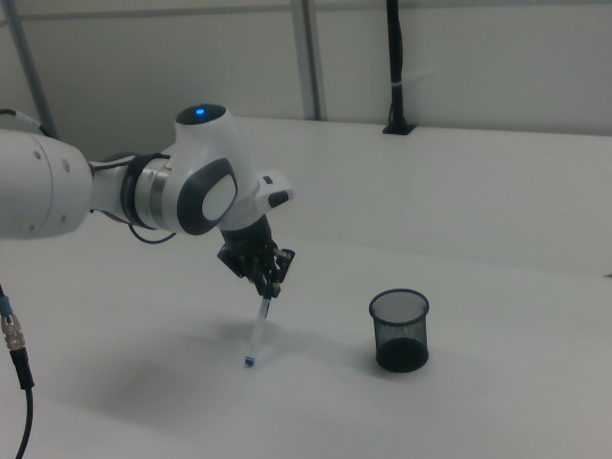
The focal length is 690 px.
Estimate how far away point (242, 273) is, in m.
1.14
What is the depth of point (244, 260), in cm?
109.7
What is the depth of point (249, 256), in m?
1.10
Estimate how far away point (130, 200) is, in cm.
91.3
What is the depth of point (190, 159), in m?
0.89
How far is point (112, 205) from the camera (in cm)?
92.5
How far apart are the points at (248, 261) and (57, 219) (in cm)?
44.6
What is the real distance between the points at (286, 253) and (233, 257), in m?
0.10
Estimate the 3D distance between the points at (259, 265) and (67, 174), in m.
0.45
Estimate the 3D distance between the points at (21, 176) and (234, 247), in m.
0.44
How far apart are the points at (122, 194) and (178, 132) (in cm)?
11.3
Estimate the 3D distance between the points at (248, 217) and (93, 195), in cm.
30.8
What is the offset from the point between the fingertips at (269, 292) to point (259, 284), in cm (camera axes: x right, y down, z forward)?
-1.7, -1.4, -1.3
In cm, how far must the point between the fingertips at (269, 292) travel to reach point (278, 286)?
3.1
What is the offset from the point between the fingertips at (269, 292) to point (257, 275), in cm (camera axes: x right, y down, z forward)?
-2.0, -2.9, -2.2
